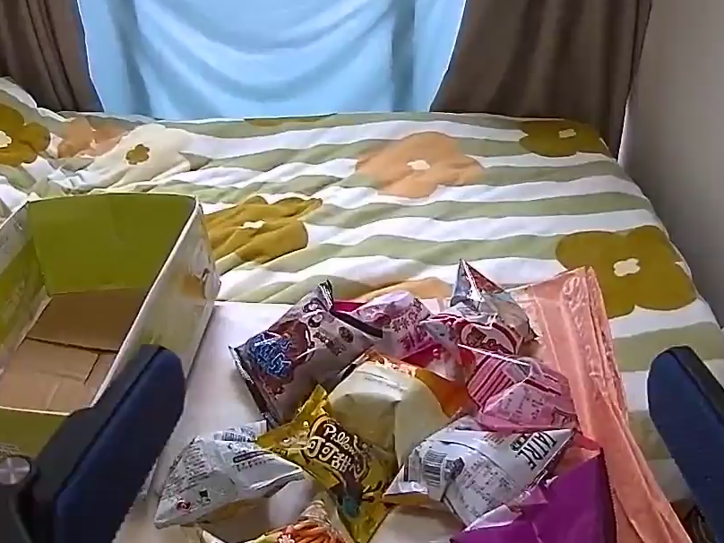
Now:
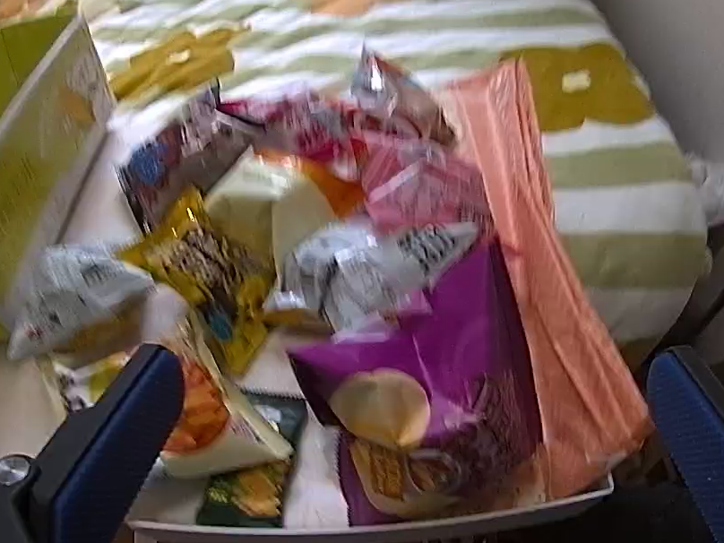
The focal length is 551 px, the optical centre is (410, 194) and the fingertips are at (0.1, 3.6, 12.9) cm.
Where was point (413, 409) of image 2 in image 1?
out of view
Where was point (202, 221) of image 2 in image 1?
[330, 416]
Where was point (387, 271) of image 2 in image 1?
[503, 469]
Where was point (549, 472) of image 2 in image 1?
out of view
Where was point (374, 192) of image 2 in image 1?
[487, 401]
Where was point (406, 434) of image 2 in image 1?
out of view
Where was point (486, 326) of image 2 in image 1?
[595, 515]
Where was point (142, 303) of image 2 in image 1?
[284, 485]
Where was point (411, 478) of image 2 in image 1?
out of view
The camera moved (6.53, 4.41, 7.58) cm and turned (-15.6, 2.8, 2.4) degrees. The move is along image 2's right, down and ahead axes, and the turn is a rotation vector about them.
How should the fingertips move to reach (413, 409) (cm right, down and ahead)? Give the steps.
Match in image 1: out of view, so can't triangulate
Depth ≈ 22.7 cm
Right of the camera ≈ 0.1 cm
Down from the camera ≈ 9.4 cm
From the fingertips = (right, down, depth) − fingertips = (0.1, 9.4, 22.7) − (0.1, 3.6, 12.9) = (0.0, 5.8, 9.8) cm
Between the fingers? no
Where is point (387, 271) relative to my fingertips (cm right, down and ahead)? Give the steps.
Match in image 1: (503, 469)
Lens distortion: too large to triangulate
Depth ≈ 30.8 cm
Right of the camera = (x − centre x) × depth / focal length = (387 − 410) × 30.8 / 551 = -1.3 cm
Down from the camera = (y − centre y) × depth / focal length = (271 − 194) × 30.8 / 551 = 4.3 cm
From the fingertips = (right, down, depth) − fingertips = (-1.3, 4.3, 30.8) − (0.1, 3.6, 12.9) = (-1.4, 0.7, 17.9) cm
Between the fingers? no
